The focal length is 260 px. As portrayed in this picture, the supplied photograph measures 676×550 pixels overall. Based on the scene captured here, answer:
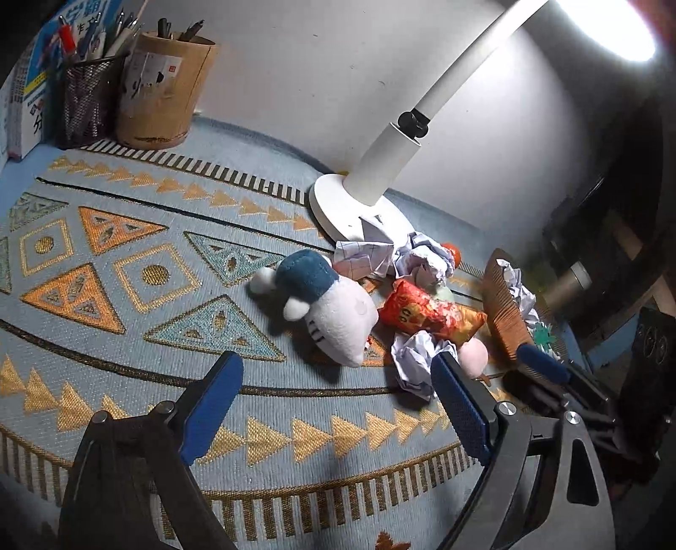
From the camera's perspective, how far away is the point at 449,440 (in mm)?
179

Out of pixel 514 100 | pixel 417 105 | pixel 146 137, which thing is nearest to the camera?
pixel 146 137

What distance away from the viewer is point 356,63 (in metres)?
0.230

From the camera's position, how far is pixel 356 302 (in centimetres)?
16.2

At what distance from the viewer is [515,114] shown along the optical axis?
27.9cm

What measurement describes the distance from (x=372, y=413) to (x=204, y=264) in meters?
0.155

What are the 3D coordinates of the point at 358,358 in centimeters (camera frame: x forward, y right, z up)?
(15.3, 1.4, -4.6)

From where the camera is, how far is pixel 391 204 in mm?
356

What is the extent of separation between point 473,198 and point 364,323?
401 millimetres

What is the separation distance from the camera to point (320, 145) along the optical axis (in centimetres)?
32.0

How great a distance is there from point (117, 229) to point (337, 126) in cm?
28.5

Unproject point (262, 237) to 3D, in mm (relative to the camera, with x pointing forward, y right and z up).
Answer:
(209, -61, 38)

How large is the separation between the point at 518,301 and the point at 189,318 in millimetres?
400

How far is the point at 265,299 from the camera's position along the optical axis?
17.5 centimetres

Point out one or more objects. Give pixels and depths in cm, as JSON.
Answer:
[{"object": "patterned mat", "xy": [127, 262], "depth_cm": 12.9}]

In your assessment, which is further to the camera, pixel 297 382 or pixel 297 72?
pixel 297 72

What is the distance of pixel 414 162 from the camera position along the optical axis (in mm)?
356

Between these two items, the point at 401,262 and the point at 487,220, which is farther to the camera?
the point at 487,220
